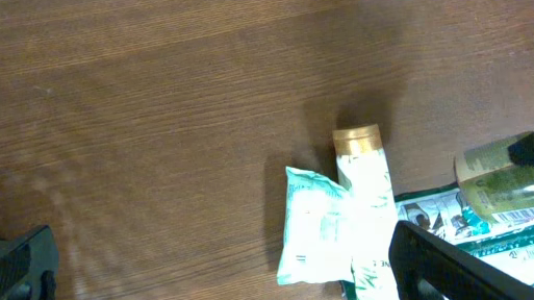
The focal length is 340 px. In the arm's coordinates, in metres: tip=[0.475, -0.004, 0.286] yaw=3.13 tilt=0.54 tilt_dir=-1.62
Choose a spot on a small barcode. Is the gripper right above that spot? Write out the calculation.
Small barcode: at (529, 214)
Spot straight below the gripper: (218, 173)
Offset right in the image ≈ 0.243 m
Offset up in the image ≈ -0.022 m
Image right, in the arm's axes = (cos(yaw), sin(yaw)) = (cos(3.13), sin(3.13)) = (-1.000, 0.012)
Image up, in the arm's axes = (-sin(yaw), cos(yaw)) = (-0.012, -1.000)
Move = offset right × image right + offset up × image up = 0.243 × (-1.000, 0.012) + (-0.022) × (-0.012, -1.000) = (-0.243, 0.025) m
Target = tip + move = (0.475, -0.004) + (-0.243, 0.025) = (0.232, 0.021) m
Length of the move = √((-0.243)² + 0.025²) = 0.244 m
Lined up (within 0.02 m)? 0.244 ≥ 0.02, so no
